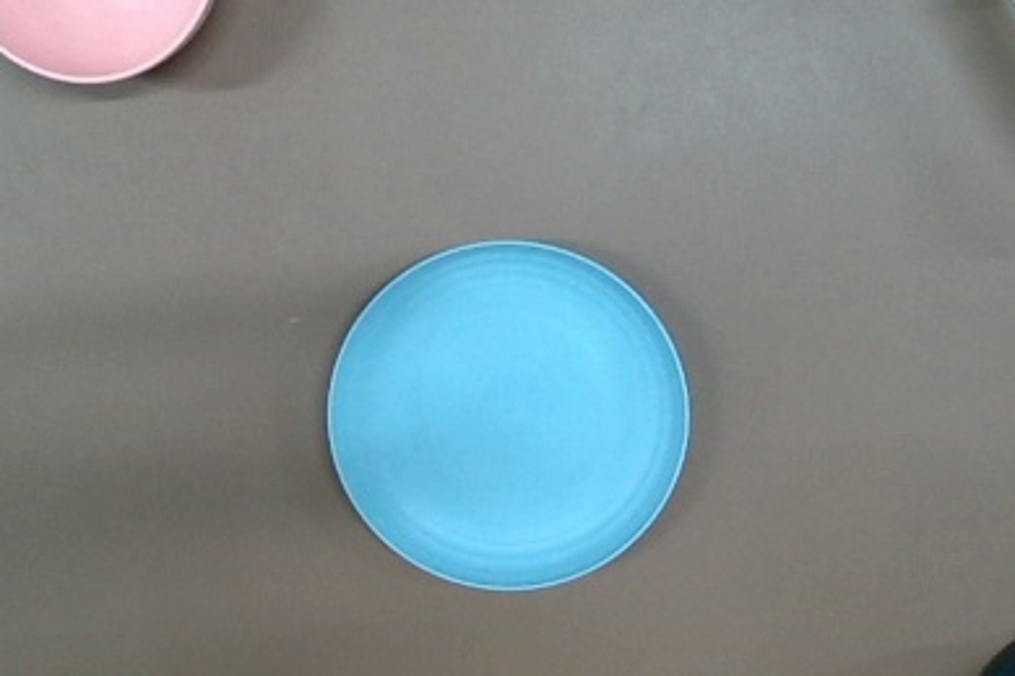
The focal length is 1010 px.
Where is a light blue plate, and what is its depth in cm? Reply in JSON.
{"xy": [508, 414], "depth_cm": 58.4}
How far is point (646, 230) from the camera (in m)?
0.570
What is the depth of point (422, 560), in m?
0.585
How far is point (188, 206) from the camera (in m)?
0.566
